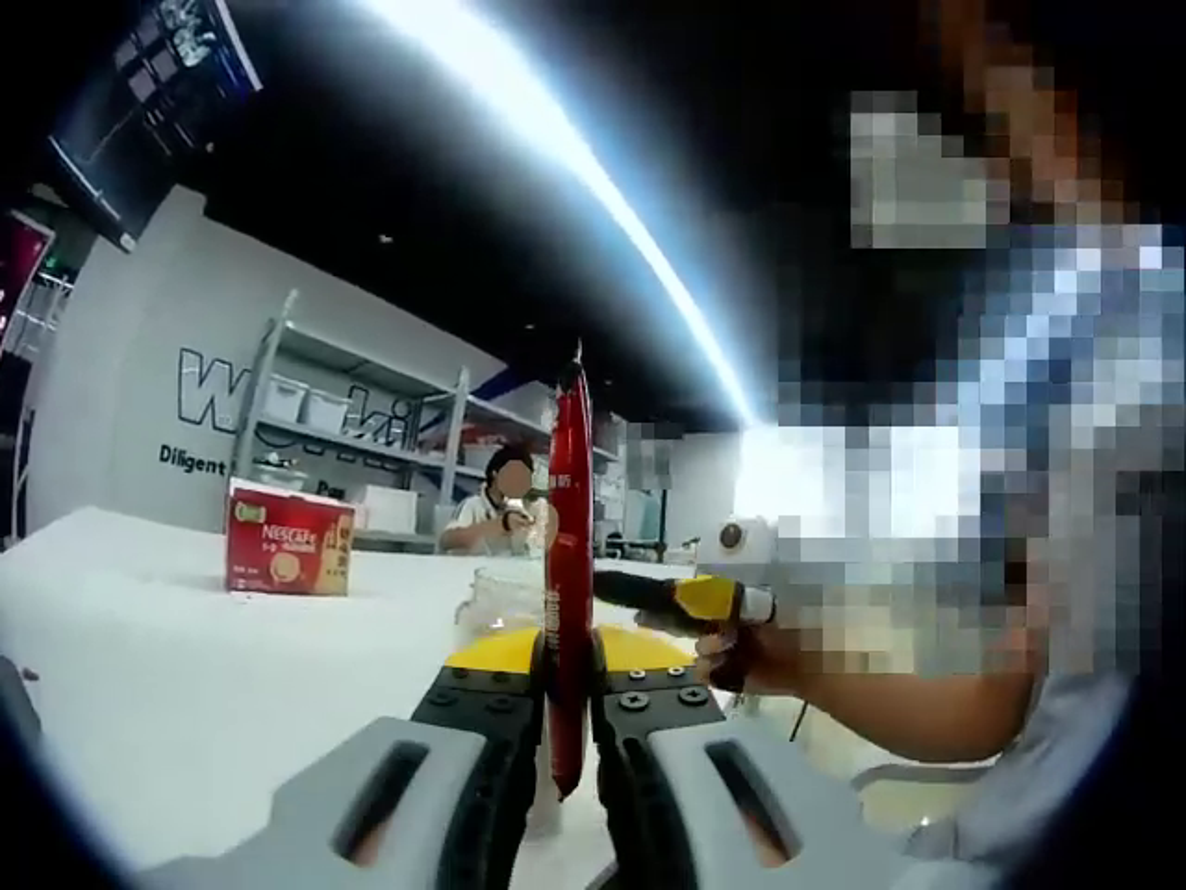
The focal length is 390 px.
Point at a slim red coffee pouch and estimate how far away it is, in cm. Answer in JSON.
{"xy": [569, 557], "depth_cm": 10.3}
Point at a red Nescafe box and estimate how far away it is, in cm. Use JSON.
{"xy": [286, 540], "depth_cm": 50.9}
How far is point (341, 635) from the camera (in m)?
0.420
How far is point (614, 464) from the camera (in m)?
5.058
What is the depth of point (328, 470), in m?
2.494
